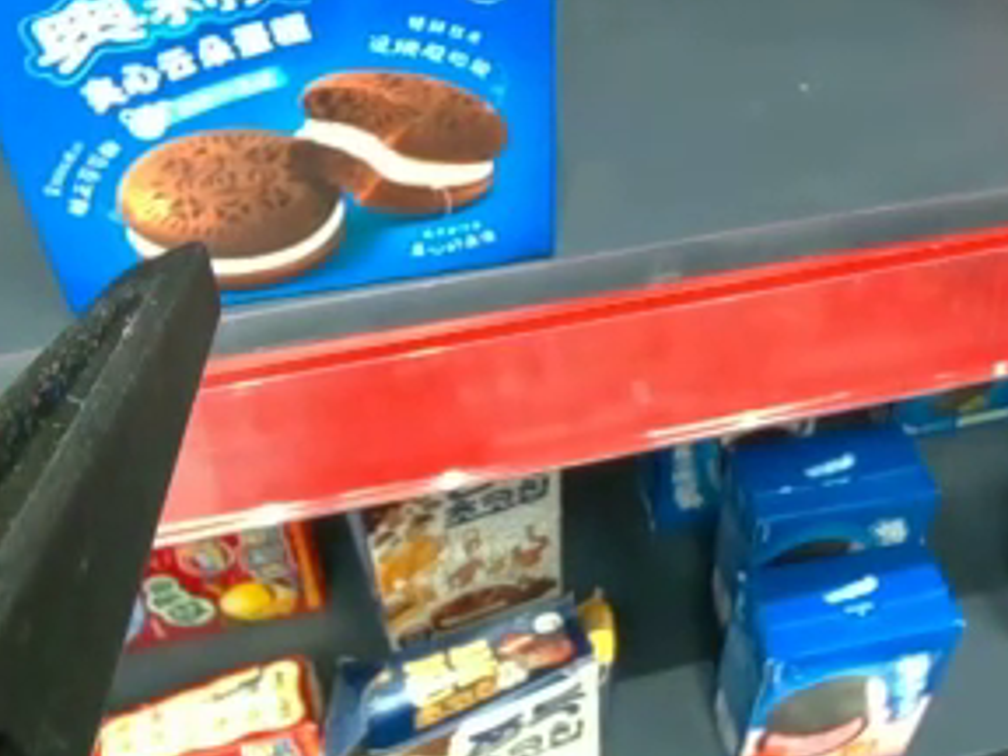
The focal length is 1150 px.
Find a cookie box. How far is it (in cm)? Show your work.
Location: (845, 624)
Edges: (717, 684), (958, 641)
Apparent size = √((958 - 717)² + (684 - 641)²) = 245 px
True size ≈ 12.0 cm
Distance from the camera = focal length × true size / apparent size = 1150 × 12.0 / 245 = 56.3 cm
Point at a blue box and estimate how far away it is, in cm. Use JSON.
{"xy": [246, 5], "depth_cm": 21.1}
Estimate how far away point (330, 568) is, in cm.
66.8
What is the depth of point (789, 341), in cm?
28.5
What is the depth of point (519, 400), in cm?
27.3
